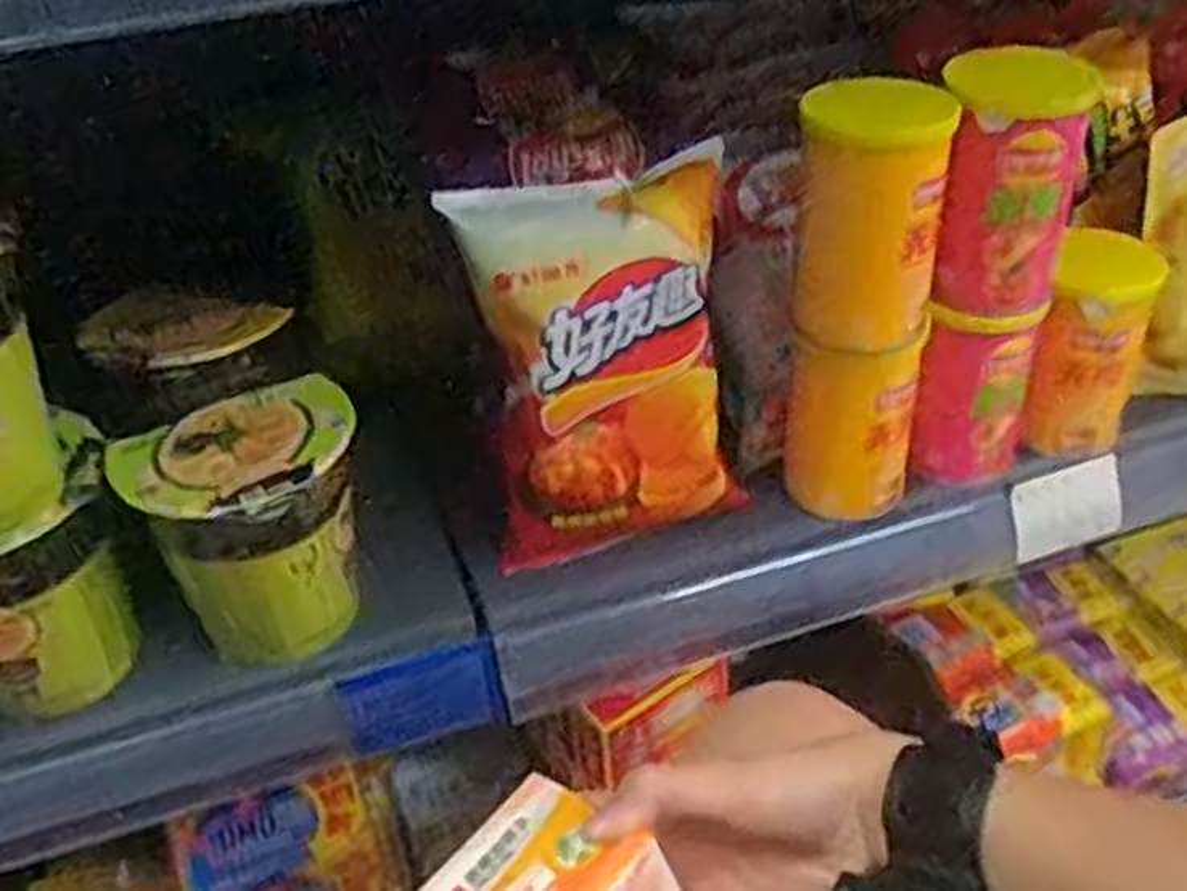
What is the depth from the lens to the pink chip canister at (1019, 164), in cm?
55.8
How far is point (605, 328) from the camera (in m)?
0.549
